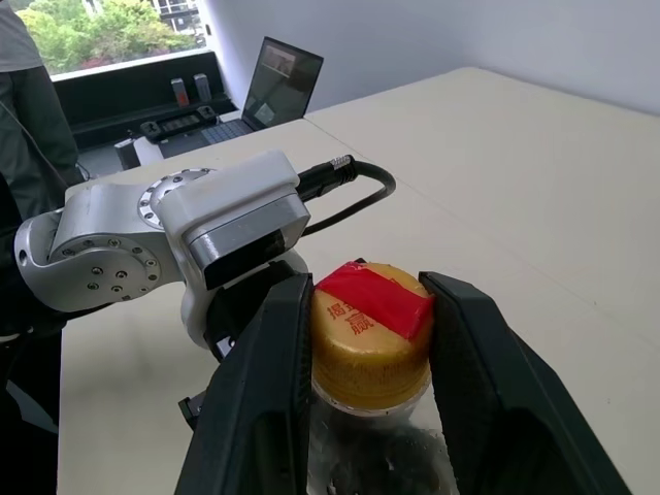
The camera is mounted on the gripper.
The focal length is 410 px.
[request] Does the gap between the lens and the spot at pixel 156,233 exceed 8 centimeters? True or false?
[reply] true
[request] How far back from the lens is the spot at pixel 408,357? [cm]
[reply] 8.3 centimeters
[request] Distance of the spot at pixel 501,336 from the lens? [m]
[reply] 0.069 meters
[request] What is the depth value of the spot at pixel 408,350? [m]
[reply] 0.082 meters
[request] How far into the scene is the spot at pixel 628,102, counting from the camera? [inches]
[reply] 23.8 inches
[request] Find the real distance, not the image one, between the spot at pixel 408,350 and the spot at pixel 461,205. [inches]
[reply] 15.4 inches
